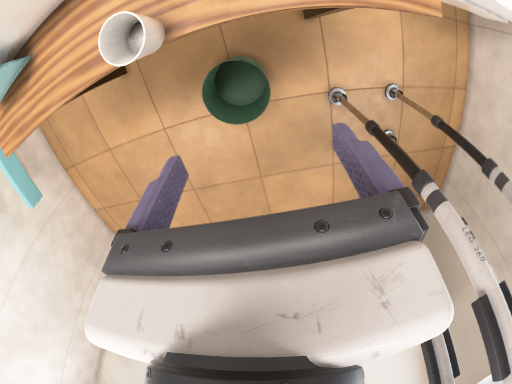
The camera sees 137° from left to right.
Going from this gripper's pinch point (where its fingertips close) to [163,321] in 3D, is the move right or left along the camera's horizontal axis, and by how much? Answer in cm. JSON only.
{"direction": "left", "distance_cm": 2.4}

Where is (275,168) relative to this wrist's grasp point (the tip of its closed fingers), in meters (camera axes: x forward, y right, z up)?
(1.113, 0.116, 0.109)

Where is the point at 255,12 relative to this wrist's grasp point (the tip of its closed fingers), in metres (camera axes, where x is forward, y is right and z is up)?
(0.054, 0.000, 0.196)

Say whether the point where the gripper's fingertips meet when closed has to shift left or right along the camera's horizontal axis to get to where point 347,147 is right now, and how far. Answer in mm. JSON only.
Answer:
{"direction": "right", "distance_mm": 52}

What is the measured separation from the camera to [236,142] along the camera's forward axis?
3.775 feet

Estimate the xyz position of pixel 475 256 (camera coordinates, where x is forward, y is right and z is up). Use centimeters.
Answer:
(23.5, 40.7, -12.0)

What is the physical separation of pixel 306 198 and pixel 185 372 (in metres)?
1.433

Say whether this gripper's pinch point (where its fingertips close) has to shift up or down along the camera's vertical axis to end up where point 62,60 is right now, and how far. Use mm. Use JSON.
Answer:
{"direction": "up", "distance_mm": 192}

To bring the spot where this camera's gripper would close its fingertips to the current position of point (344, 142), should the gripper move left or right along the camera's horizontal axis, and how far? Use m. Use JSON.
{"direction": "right", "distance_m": 0.052}

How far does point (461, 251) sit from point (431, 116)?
2.119 feet

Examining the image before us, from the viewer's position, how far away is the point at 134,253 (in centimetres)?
6.7

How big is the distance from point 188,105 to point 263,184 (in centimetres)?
65.2

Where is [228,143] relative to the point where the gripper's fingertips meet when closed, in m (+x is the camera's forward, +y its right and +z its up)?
(1.004, -0.151, 0.237)

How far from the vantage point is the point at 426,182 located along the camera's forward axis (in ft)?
1.292

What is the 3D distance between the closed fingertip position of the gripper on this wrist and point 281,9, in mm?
209

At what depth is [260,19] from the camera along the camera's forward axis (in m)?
0.734

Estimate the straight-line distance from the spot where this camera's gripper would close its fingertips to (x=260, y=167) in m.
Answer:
1.115

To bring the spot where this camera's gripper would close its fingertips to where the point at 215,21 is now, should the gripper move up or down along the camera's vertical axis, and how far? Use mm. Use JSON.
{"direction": "up", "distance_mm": 188}

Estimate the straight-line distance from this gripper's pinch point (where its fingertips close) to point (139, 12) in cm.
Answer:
26.9

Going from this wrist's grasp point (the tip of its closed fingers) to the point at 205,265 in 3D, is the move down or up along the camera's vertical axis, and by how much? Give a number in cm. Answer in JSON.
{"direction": "down", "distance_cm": 5.1}
